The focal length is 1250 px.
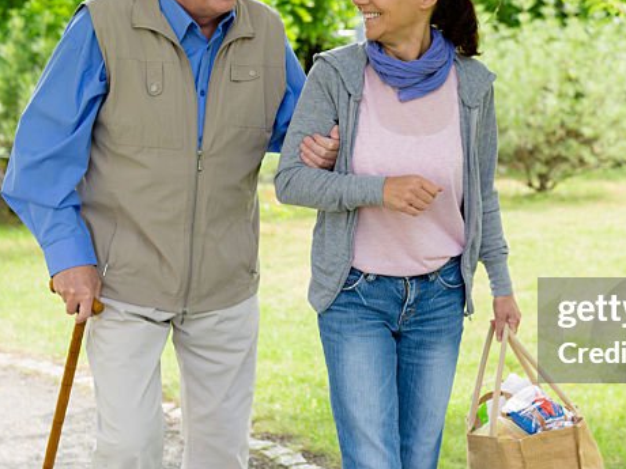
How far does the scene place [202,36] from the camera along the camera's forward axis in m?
3.48

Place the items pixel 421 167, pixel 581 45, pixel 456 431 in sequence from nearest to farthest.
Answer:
pixel 421 167 → pixel 456 431 → pixel 581 45

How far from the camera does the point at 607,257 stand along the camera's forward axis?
1094 centimetres

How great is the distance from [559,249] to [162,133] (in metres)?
8.37

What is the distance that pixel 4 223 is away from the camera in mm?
13108

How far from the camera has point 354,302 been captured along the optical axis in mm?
3309

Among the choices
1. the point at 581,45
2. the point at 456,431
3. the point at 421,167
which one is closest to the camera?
the point at 421,167

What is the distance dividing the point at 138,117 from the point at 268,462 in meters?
2.57

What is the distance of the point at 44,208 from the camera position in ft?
11.0

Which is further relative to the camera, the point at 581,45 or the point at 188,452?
the point at 581,45

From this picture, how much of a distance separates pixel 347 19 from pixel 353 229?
38.7 ft

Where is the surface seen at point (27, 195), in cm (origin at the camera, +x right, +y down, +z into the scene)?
(-74, -10, 332)

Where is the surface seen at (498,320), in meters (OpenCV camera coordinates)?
(0.52, 0.24, 3.49)

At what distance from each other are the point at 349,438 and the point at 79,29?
130 centimetres

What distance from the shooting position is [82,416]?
21.0 feet

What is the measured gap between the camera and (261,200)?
50.8 feet

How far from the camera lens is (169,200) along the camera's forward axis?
11.2ft

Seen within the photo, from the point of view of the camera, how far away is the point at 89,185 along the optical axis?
3489 mm

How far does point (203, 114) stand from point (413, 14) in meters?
0.64

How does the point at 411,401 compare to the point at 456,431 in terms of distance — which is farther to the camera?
the point at 456,431

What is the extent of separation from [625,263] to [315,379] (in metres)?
4.57

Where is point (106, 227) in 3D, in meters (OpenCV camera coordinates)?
(-0.56, -0.02, 3.47)
